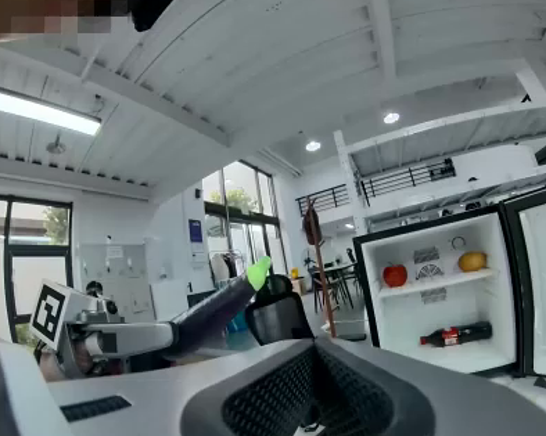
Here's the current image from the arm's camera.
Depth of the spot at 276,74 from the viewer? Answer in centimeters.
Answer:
Around 175.3 centimeters.
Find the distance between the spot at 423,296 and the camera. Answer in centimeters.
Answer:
Around 56.9 centimeters.
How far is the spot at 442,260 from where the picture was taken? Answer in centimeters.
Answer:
Around 54.8 centimeters.
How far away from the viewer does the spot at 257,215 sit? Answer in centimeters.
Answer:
Around 603.5 centimeters.
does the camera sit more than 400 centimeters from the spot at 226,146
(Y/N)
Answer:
N.
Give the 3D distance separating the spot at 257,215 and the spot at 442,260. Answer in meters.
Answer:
Around 5.585 meters.
